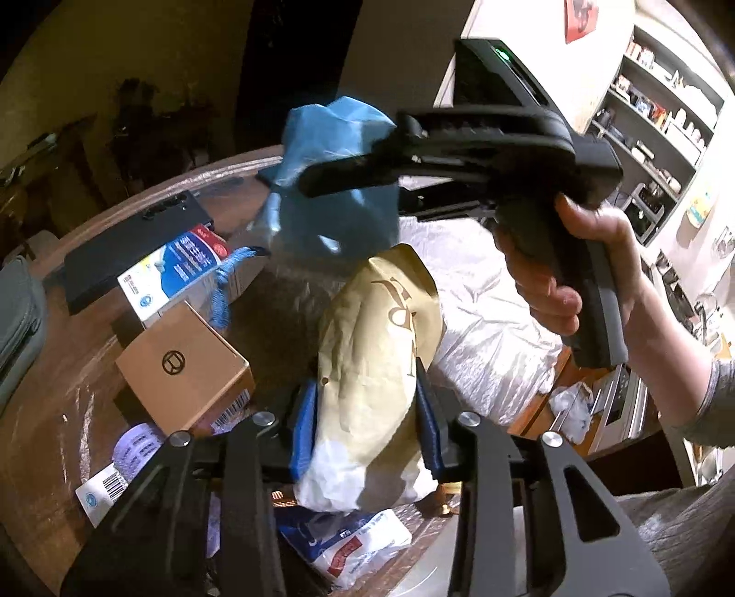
(1) If you measured straight from the crumpled tan paper bag seen at (x=377, y=349) to the spot at pixel (x=444, y=363) with a ruler, what would you get, in cm?
Solution: 10.0
(2) Could you work out the distance between the blue-white carton seen at (x=175, y=271) and the spot at pixel (x=168, y=254), in cm?
Solution: 1.6
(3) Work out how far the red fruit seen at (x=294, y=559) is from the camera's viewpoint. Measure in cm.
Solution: Not in view
